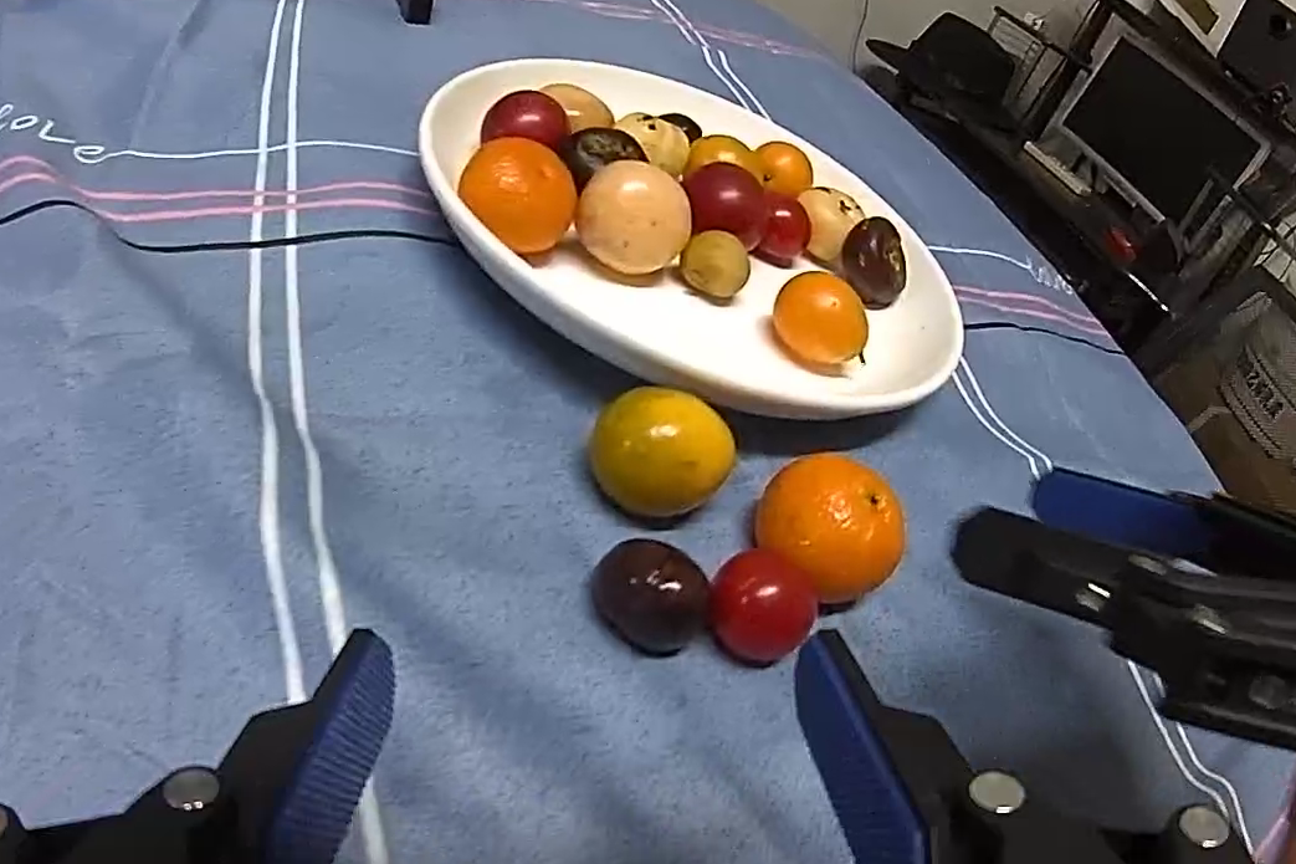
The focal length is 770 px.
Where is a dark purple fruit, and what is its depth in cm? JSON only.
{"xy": [650, 587], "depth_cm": 18.7}
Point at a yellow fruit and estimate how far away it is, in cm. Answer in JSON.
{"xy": [664, 453], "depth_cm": 21.0}
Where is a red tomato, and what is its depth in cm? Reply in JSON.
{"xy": [761, 598], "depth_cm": 19.1}
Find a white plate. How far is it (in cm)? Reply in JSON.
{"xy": [608, 328], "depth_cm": 22.8}
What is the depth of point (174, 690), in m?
0.148
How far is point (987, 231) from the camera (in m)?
0.476
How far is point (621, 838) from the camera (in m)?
0.159
